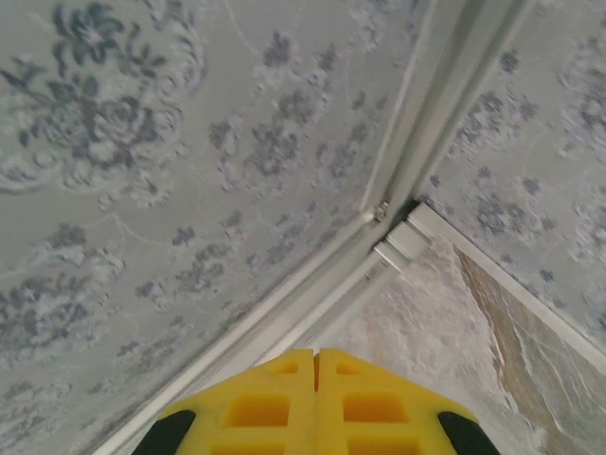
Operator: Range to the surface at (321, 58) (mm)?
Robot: About 152 mm
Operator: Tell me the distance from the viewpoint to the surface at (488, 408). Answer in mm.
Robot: About 271 mm
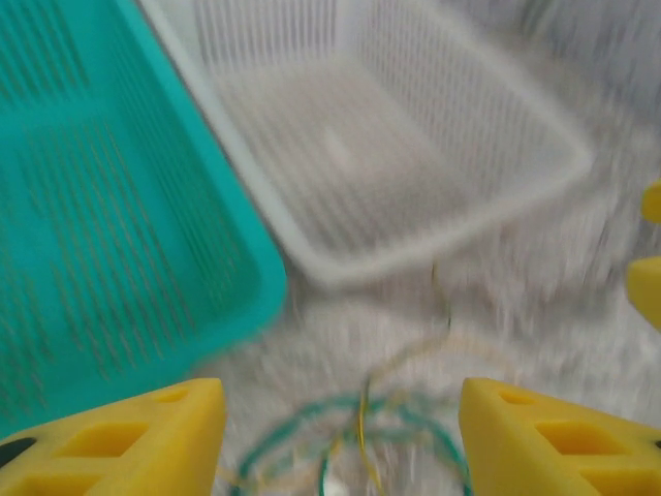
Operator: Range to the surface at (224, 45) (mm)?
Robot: About 417 mm
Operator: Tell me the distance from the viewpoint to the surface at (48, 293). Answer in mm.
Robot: About 285 mm
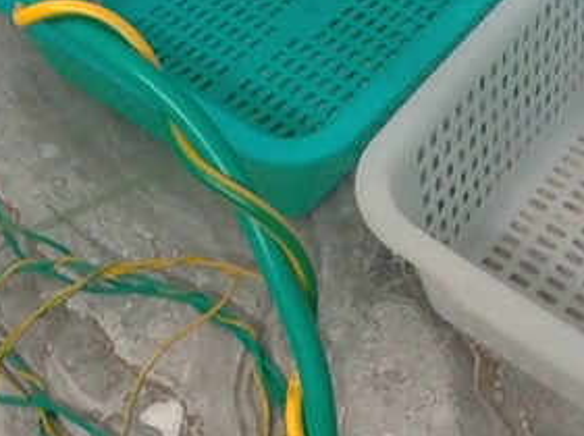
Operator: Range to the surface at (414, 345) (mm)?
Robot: About 394 mm
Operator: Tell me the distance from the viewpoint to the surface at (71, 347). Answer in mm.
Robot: About 397 mm
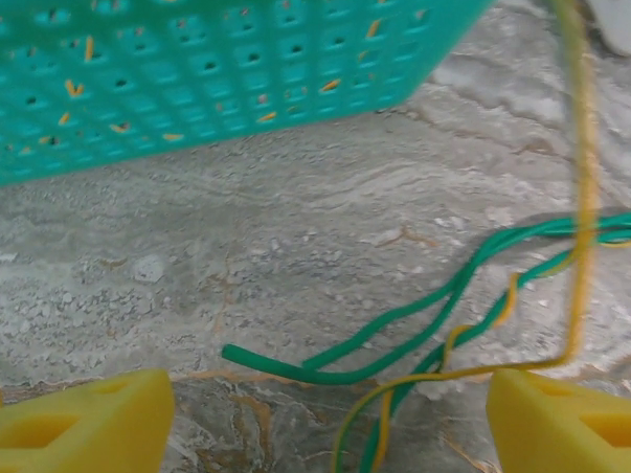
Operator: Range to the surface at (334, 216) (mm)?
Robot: About 148 mm
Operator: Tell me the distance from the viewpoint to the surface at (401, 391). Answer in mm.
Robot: About 128 mm
